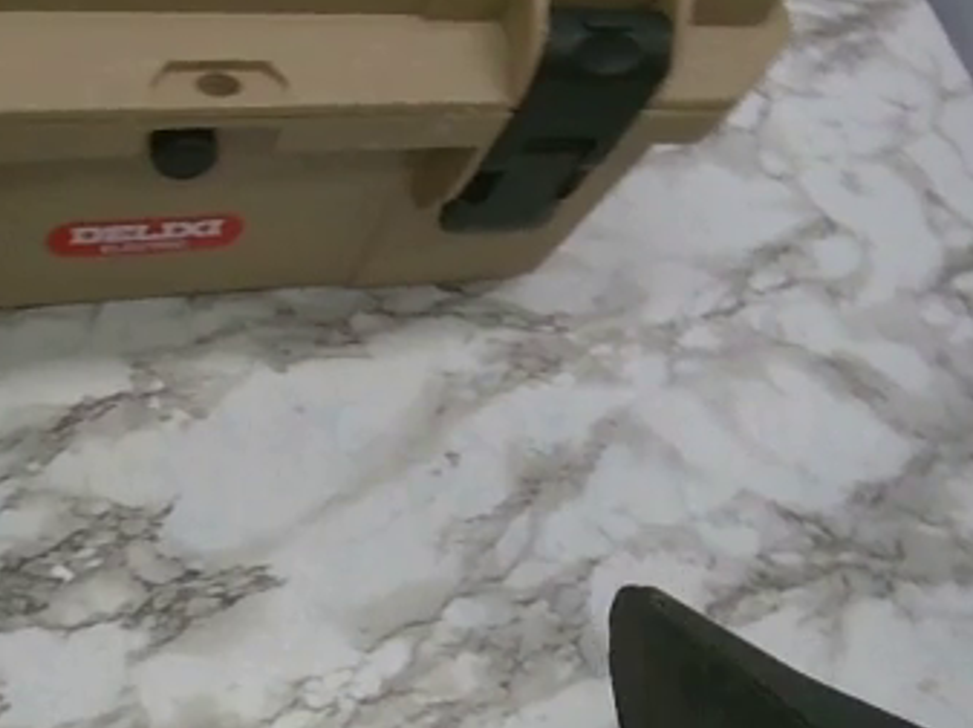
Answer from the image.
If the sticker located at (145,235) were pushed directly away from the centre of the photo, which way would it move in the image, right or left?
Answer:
Left
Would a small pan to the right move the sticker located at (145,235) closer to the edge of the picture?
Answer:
Yes
